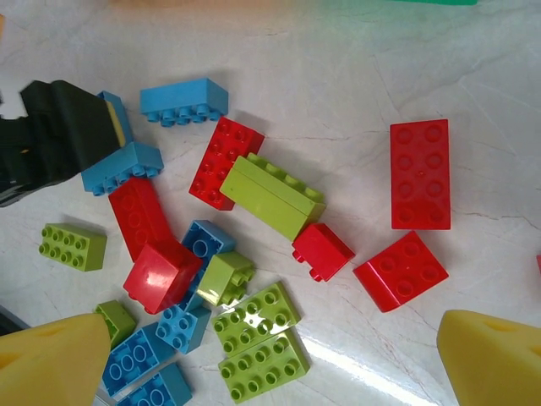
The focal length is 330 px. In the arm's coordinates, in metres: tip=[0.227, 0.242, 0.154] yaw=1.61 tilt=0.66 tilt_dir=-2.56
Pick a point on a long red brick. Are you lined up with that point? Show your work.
Long red brick: pixel (420, 174)
Spot straight below the gripper: (349, 273)
Offset right in the picture ≈ 0.045 m
Offset up in the picture ≈ 0.060 m
Picture right, in the arm's axes = (cos(yaw), sin(yaw)) = (cos(1.61), sin(1.61)) = (-0.039, 0.999)
Picture up, in the arm's axes = (-sin(yaw), cos(yaw)) = (-0.999, -0.039)
Move = offset right · picture right + offset up · picture up = 0.045 · (-0.039, 0.999) + 0.060 · (-0.999, -0.039) = (-0.062, 0.043) m
New position = tip + move = (0.227, 0.242) + (-0.062, 0.043) = (0.165, 0.285) m
Length of the move = √((-0.062)² + 0.043²) = 0.075 m
Lined up (within 0.02 m)? 0.075 ≥ 0.02, so no
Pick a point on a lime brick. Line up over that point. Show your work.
Lime brick: pixel (272, 196)
Spot straight below the gripper: (349, 273)
Offset right in the picture ≈ -0.042 m
Offset up in the picture ≈ 0.052 m
Picture right, in the arm's axes = (cos(yaw), sin(yaw)) = (cos(1.61), sin(1.61)) = (-0.039, 0.999)
Picture up, in the arm's axes = (-sin(yaw), cos(yaw)) = (-0.999, -0.039)
Move = offset right · picture right + offset up · picture up = -0.042 · (-0.039, 0.999) + 0.052 · (-0.999, -0.039) = (-0.050, -0.044) m
New position = tip + move = (0.227, 0.242) + (-0.050, -0.044) = (0.177, 0.198) m
Length of the move = √((-0.050)² + (-0.044)²) = 0.067 m
Lined up already (within 0.02 m)? 0.067 ≥ 0.02, so no
